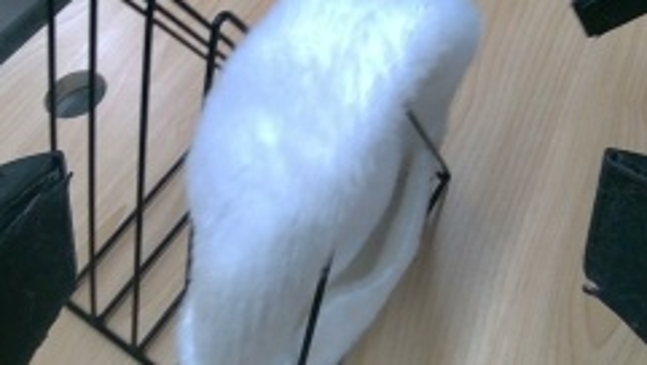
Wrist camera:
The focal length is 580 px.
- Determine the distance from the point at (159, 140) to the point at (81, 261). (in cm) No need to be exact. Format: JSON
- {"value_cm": 10}
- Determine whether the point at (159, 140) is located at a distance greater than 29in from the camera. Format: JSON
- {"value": false}
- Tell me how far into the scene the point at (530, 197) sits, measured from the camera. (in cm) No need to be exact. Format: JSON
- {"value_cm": 36}
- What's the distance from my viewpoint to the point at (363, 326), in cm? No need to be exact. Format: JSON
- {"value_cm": 28}
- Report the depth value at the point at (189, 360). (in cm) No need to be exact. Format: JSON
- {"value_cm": 23}
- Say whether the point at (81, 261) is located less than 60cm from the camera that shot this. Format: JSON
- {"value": true}
